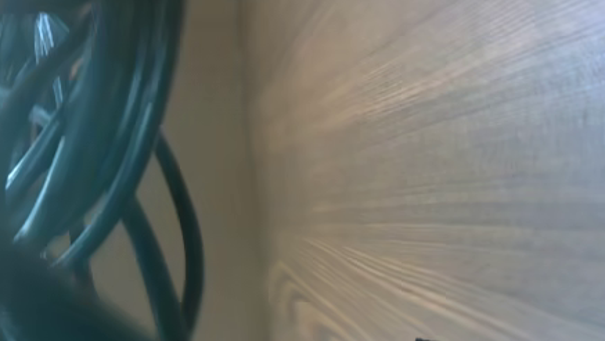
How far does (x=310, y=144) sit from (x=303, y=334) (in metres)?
0.278

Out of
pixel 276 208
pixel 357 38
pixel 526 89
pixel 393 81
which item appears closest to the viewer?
pixel 526 89

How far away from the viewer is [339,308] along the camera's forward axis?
48.6 centimetres

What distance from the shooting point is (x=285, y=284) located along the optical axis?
69.2 centimetres

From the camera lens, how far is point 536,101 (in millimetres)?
228

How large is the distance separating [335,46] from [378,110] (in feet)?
0.341

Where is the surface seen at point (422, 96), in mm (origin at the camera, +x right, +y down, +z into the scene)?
(81, -50, 314)

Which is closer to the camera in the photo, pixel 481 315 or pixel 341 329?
pixel 481 315

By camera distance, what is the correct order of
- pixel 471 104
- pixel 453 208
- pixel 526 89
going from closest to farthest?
pixel 526 89 → pixel 471 104 → pixel 453 208

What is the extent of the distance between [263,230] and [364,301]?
0.401 meters

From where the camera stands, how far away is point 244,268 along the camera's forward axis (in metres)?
0.822

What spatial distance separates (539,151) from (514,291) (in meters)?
0.077

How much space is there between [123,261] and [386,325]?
0.523 metres

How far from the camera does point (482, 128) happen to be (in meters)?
0.263

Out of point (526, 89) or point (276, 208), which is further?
point (276, 208)

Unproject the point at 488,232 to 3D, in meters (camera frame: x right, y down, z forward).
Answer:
(0.106, 0.036, 0.265)

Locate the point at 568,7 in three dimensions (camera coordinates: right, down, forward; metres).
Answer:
(0.115, -0.070, 0.209)

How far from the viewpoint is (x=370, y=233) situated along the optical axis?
15.88 inches

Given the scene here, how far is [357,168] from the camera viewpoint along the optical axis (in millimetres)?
418

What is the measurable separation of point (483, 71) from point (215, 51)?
0.643 meters

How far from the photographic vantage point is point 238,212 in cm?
82.1

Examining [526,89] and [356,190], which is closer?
[526,89]

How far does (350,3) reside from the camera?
40.5 centimetres
